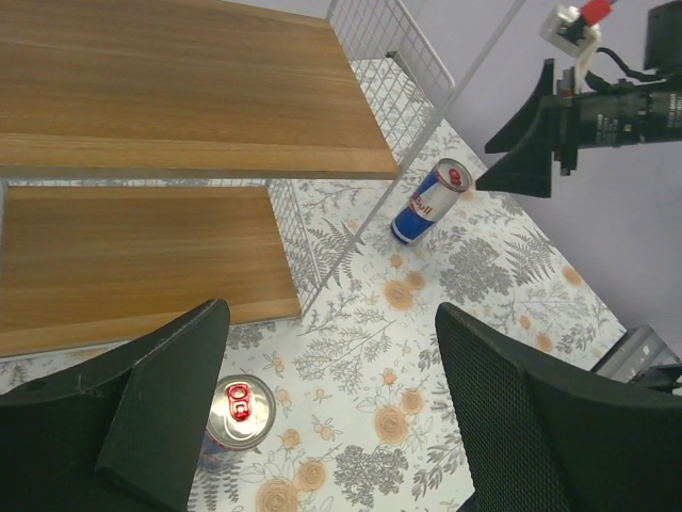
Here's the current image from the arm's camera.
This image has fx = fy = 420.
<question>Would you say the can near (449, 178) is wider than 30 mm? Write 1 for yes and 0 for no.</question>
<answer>1</answer>
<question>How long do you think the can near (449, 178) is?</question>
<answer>13.8 cm</answer>
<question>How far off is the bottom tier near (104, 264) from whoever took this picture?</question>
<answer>43.3 cm</answer>
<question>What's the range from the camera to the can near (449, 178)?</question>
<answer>52.2 cm</answer>
